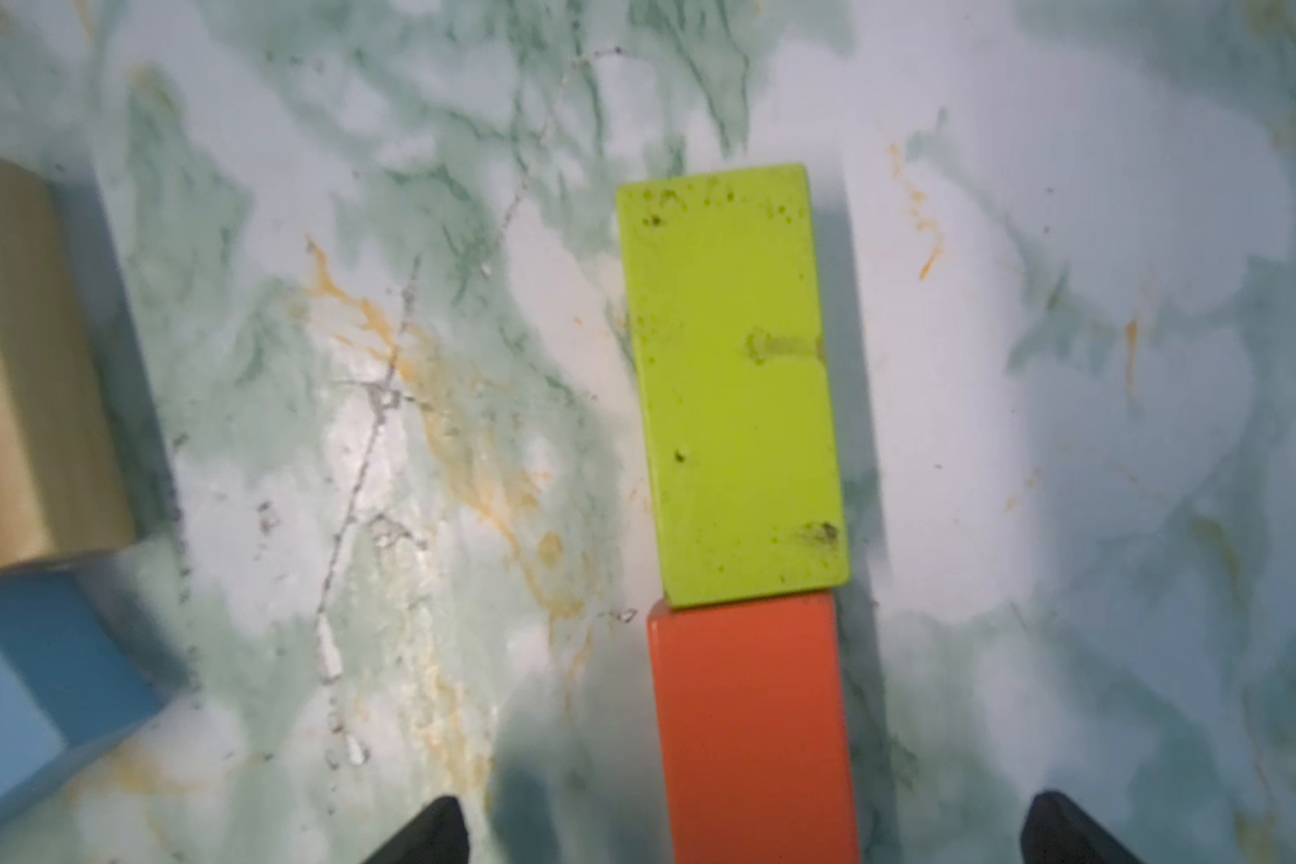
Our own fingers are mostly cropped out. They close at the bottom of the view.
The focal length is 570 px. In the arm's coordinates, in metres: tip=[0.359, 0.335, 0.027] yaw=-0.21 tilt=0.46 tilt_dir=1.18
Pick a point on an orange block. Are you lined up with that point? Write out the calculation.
Orange block: at (757, 797)
Spot straight below the gripper: (734, 828)
Gap right in the picture ≈ 0.002 m
Gap up in the picture ≈ 0.008 m
Picture right, in the arm's axes = (cos(yaw), sin(yaw)) = (cos(-0.21), sin(-0.21)) = (0.978, -0.208)
Picture up, in the arm's axes = (-sin(yaw), cos(yaw)) = (0.208, 0.978)
Move = gap right · picture right + gap up · picture up = 0.002 · (0.978, -0.208) + 0.008 · (0.208, 0.978) = (0.004, 0.007) m
Target = tip + move = (0.359, 0.335) + (0.004, 0.007) = (0.363, 0.342) m
Distance to move = √(0.004² + 0.007²) = 0.008 m
Lined up (within 0.02 m)? 0.008 < 0.02, so yes
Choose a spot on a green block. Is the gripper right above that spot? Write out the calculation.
Green block: at (736, 381)
Spot straight below the gripper: (734, 828)
Gap right in the picture ≈ -0.002 m
Gap up in the picture ≈ 0.067 m
Picture right, in the arm's axes = (cos(yaw), sin(yaw)) = (cos(-0.21), sin(-0.21)) = (0.978, -0.208)
Picture up, in the arm's axes = (-sin(yaw), cos(yaw)) = (0.208, 0.978)
Move = gap right · picture right + gap up · picture up = -0.002 · (0.978, -0.208) + 0.067 · (0.208, 0.978) = (0.012, 0.066) m
Target = tip + move = (0.359, 0.335) + (0.012, 0.066) = (0.371, 0.401) m
Distance to move = √(0.012² + 0.066²) = 0.067 m
Lined up (within 0.02 m)? 0.067 ≥ 0.02, so no
